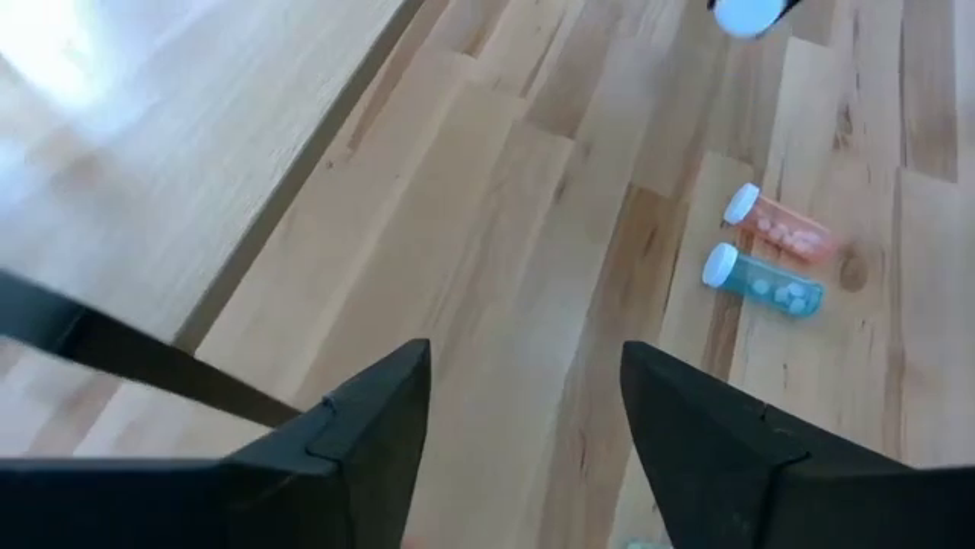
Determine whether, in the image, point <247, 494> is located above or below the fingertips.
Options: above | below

below

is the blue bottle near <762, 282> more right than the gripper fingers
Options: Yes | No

Yes

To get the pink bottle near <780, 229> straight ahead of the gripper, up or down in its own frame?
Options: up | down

down

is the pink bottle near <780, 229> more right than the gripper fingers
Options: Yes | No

Yes

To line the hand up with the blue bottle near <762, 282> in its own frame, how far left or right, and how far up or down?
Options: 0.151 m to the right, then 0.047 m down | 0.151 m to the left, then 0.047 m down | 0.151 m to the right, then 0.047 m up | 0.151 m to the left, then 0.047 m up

0.151 m to the right, then 0.047 m down

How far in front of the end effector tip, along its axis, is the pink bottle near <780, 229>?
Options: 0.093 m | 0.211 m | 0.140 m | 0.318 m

0.211 m

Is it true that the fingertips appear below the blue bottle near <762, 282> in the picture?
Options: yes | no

yes

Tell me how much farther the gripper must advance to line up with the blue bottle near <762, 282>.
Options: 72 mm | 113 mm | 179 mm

179 mm

